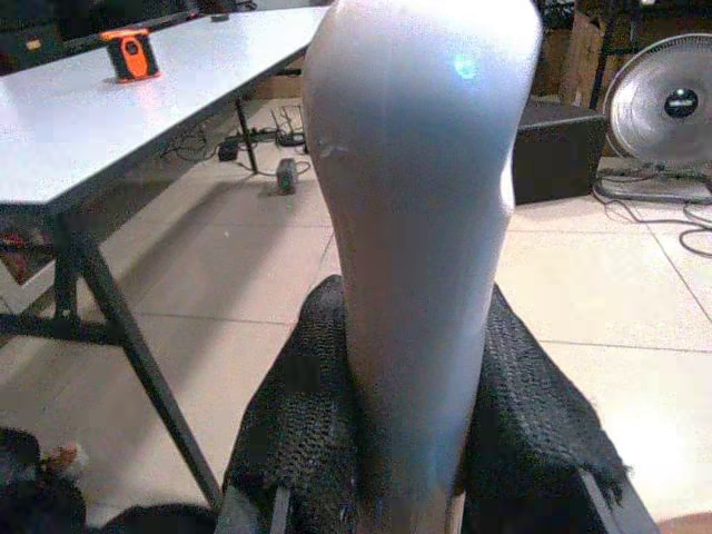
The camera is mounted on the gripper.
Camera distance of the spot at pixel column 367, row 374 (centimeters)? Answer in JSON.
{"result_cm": 6.3}
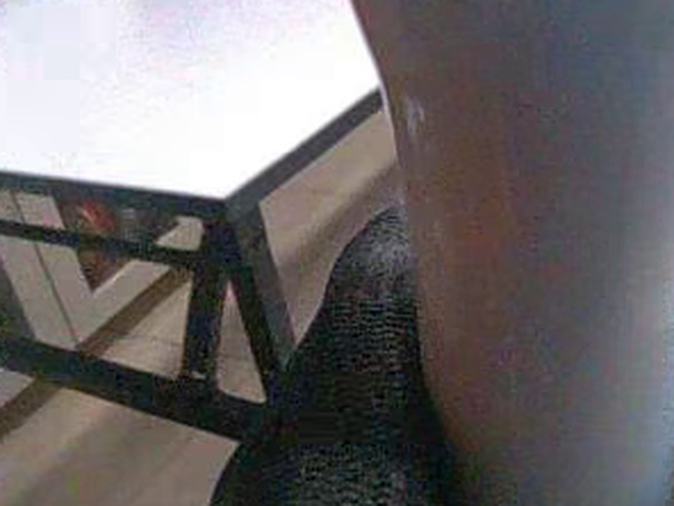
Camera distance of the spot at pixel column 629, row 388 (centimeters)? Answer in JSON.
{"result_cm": 5.7}
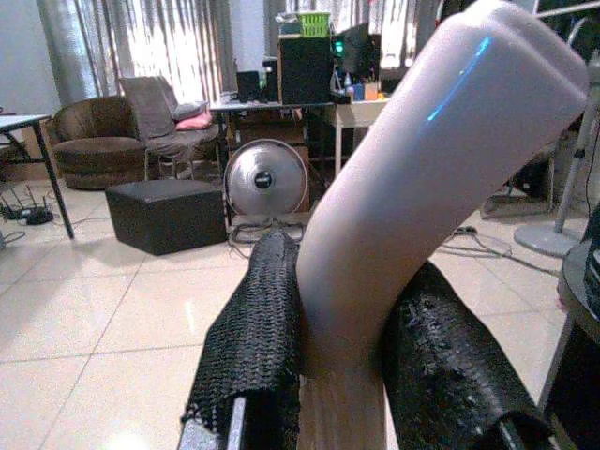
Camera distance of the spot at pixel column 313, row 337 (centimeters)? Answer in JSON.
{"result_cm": 7.4}
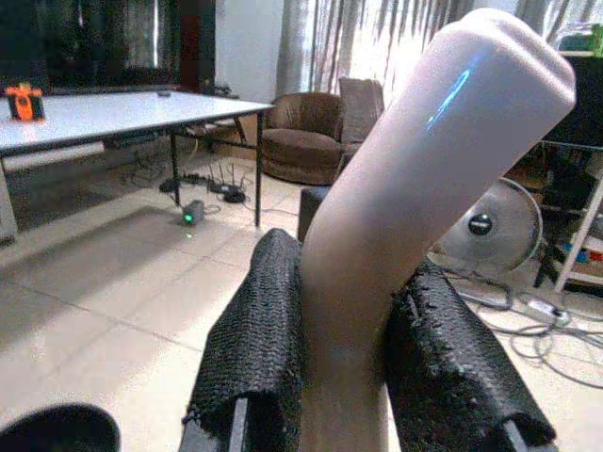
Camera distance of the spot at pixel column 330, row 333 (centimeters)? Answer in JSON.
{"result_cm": 7.4}
